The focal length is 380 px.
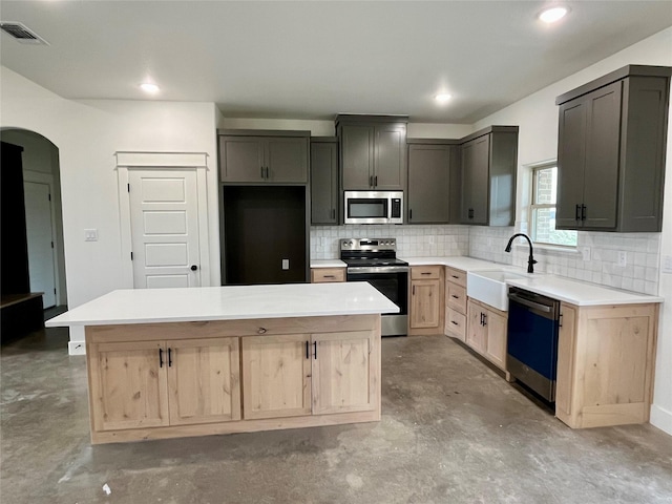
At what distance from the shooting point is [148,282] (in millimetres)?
4125

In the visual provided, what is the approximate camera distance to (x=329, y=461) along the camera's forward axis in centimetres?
222

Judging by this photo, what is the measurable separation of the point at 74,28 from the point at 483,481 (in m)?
3.71

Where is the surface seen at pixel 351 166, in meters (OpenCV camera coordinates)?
(0.18, -1.02, 4.52)

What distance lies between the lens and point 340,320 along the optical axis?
2.48 meters

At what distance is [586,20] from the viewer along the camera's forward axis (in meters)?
2.35

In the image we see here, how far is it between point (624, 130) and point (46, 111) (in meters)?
5.01

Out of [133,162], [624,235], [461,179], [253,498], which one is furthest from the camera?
[461,179]

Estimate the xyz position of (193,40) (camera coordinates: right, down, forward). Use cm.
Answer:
(-99, -147, 263)

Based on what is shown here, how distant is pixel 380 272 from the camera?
14.3 feet

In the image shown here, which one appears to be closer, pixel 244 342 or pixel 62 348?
pixel 244 342

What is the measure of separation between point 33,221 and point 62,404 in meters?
3.97

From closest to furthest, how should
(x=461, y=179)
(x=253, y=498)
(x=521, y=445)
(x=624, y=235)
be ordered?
(x=253, y=498), (x=521, y=445), (x=624, y=235), (x=461, y=179)

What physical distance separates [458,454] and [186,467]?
1604 mm

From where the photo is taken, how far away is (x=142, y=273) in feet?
13.5

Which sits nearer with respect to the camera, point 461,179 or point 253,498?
point 253,498

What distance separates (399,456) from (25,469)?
2.16 m

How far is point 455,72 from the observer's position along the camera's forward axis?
10.7ft

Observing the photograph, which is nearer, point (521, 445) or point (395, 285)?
point (521, 445)

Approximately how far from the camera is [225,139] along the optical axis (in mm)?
4152

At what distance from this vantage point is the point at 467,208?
4605mm

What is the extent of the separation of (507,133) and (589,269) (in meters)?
1.71

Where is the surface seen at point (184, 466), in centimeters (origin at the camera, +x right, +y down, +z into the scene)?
(-87, 124, 218)
